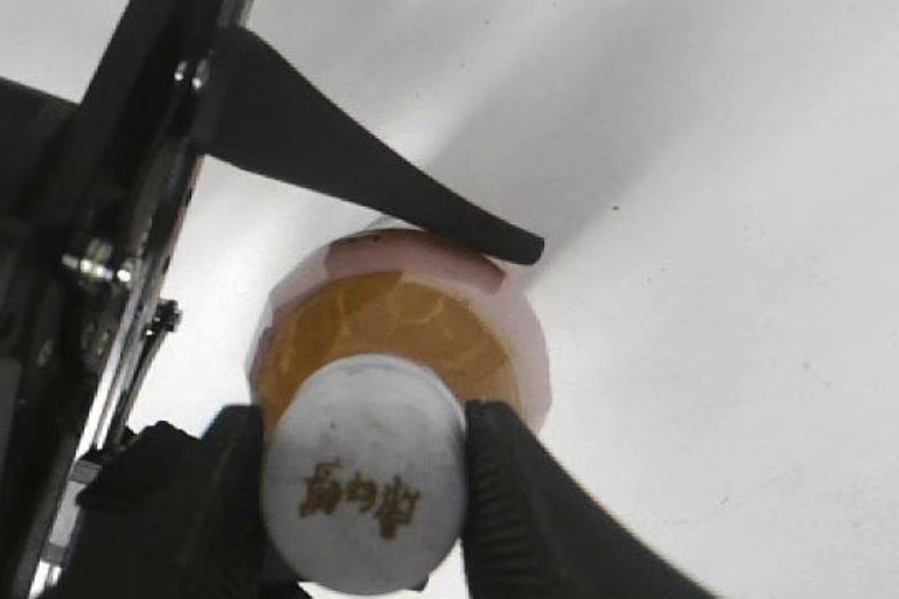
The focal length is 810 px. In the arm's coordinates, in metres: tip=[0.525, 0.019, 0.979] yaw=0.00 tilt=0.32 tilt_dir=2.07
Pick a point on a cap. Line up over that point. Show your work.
Cap: at (362, 492)
Where the gripper would land: (367, 463)
Error right in the image ≈ 0.001 m
Error up in the image ≈ 0.001 m
Image right, in the arm's axes = (cos(yaw), sin(yaw)) = (cos(0.00), sin(0.00)) = (1.000, 0.000)
Image up, in the arm's axes = (-sin(yaw), cos(yaw)) = (0.000, 1.000)
Move = error right · image right + error up · image up = 0.001 · (1.000, 0.000) + 0.001 · (0.000, 1.000) = (0.001, 0.001) m
Target = tip + move = (0.525, 0.019) + (0.001, 0.001) = (0.526, 0.020) m
Distance to move = √(0.001² + 0.001²) = 0.001 m
Lined up to begin with (within 0.02 m)? 0.001 < 0.02, so yes
